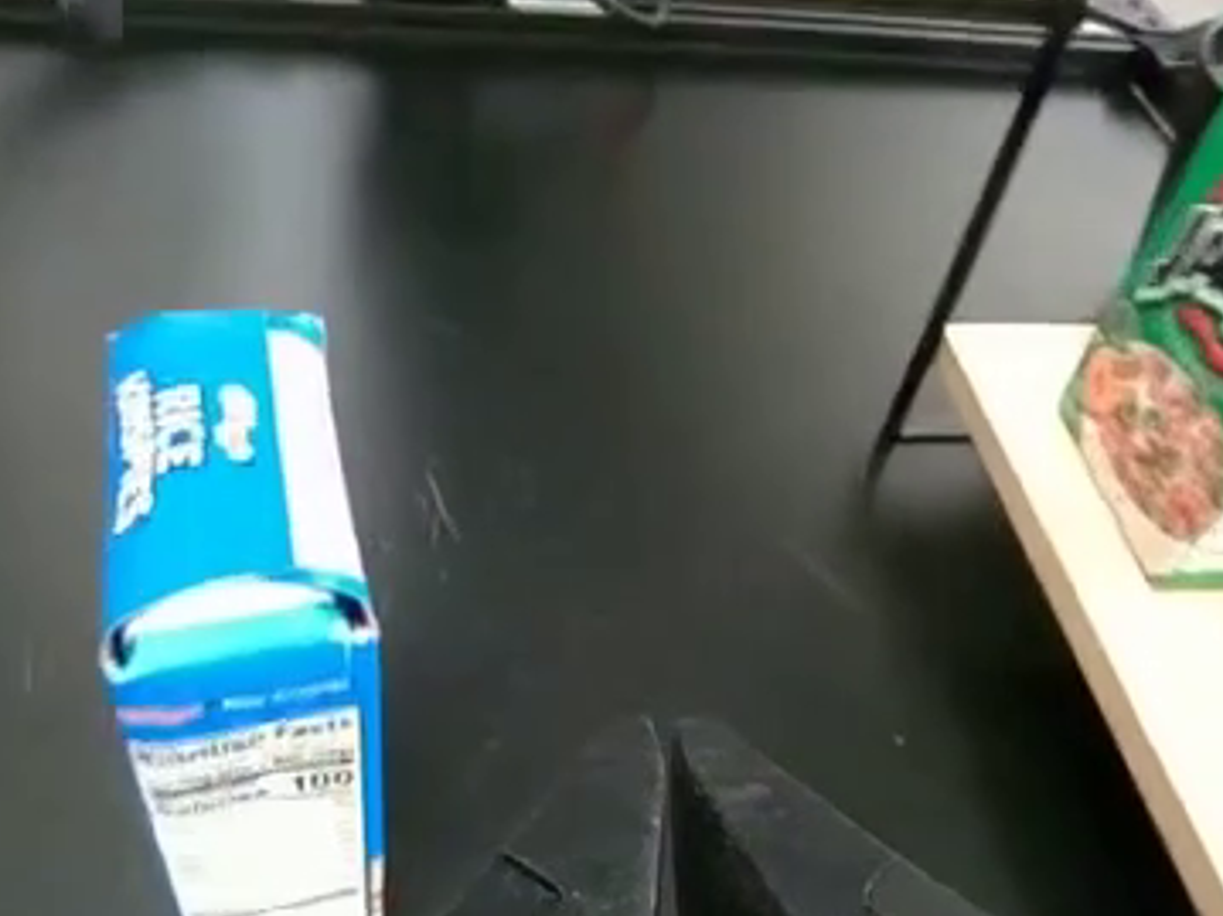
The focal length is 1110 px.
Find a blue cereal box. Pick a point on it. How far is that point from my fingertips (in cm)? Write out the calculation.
Where the fingertips would meet: pixel (690, 783), depth ≈ 10.9 cm
Blue cereal box: pixel (240, 662), depth ≈ 15.9 cm
Forward = object depth - fingertip depth = 15.9 - 10.9 = 5.0 cm
Right of the fingertips ≈ -6.0 cm
Down from the fingertips ≈ -0.9 cm
Straight-line distance = sqrt(forward^2 + right^2 + down^2) = sqrt(5.0^2 + (-6.0)^2 + (-0.9)^2) = 7.9 cm
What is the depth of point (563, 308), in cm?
40.6
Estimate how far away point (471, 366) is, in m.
0.382
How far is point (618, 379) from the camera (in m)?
0.385
